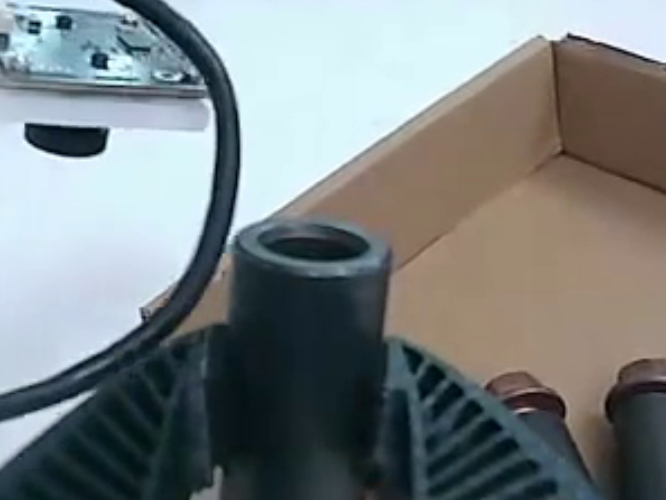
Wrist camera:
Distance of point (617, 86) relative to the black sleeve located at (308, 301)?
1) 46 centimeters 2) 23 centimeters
2) 23 centimeters
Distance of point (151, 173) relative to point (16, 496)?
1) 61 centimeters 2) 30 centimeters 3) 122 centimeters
2) 30 centimeters
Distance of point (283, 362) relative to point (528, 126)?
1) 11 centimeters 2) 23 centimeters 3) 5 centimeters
2) 23 centimeters
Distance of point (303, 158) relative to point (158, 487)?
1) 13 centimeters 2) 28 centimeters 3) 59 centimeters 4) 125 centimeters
2) 28 centimeters
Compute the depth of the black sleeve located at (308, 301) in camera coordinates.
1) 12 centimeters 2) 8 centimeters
1) 12 centimeters
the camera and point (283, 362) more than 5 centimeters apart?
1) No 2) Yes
2) Yes
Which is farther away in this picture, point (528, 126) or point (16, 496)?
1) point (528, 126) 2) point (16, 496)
1) point (528, 126)
